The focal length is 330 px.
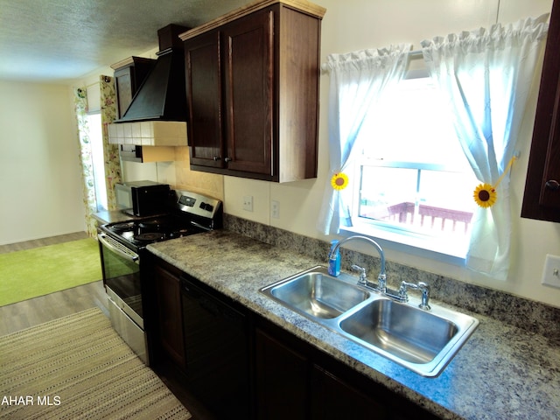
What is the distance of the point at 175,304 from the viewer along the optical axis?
6.82 ft

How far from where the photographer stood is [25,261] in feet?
14.8

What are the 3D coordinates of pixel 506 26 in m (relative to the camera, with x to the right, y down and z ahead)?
(0.80, -0.65, 1.19)

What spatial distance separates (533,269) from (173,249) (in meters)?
1.83

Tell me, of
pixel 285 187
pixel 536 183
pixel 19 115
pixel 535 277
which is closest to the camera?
pixel 536 183

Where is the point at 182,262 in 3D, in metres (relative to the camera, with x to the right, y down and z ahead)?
(-0.55, 0.30, 1.90)

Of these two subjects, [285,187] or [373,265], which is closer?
[373,265]

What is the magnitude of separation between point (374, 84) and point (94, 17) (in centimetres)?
209

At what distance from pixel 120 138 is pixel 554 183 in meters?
2.99

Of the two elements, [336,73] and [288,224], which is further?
[288,224]

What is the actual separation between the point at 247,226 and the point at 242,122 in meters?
0.82

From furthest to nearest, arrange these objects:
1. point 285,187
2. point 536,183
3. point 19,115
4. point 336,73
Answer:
1. point 19,115
2. point 285,187
3. point 336,73
4. point 536,183

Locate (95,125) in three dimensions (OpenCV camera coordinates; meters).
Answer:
(-2.84, -1.30, 5.16)

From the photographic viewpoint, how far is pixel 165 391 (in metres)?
2.20

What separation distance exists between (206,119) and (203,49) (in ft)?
1.36

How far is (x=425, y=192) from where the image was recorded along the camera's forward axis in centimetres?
163

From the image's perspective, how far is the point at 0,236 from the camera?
16.9 feet

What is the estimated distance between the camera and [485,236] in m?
1.30

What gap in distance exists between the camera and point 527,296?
1.26m

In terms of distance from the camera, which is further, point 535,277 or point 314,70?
point 314,70

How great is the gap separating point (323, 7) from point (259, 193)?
3.82 feet

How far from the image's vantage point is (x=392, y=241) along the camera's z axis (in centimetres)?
163

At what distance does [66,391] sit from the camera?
7.23 feet
